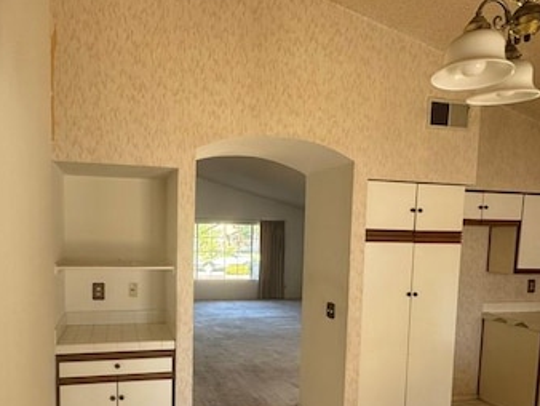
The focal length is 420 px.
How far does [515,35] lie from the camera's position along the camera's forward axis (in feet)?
5.79

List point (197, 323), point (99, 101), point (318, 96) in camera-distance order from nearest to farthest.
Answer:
point (99, 101) → point (318, 96) → point (197, 323)

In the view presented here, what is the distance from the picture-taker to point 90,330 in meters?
2.70

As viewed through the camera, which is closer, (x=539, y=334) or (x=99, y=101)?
(x=99, y=101)

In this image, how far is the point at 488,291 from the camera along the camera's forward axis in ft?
14.1

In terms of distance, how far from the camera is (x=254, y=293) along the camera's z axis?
10.5m

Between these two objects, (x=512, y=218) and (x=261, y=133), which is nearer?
(x=261, y=133)

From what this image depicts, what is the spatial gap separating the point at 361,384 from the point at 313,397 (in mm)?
515

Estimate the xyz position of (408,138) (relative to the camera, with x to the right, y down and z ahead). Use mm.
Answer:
(949, -423, 3295)

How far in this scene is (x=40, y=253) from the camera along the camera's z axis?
6.40 feet

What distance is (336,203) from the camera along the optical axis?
3.31 m

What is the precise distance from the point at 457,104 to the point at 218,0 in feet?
6.16

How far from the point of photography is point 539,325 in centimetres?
386

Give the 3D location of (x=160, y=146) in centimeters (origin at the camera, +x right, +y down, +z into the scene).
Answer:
(-70, -34, 261)

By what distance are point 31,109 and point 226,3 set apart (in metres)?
1.48

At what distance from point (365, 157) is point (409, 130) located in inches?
16.1

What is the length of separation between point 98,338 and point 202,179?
760 cm

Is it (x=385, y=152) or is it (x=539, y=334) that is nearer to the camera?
(x=385, y=152)

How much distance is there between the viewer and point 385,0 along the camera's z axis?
119 inches

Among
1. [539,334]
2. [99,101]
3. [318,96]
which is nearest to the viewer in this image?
[99,101]

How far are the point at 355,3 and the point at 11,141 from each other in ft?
7.96

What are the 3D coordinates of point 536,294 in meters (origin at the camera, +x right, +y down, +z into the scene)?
(2.58, 0.96, 4.48)

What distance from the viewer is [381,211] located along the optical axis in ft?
10.5
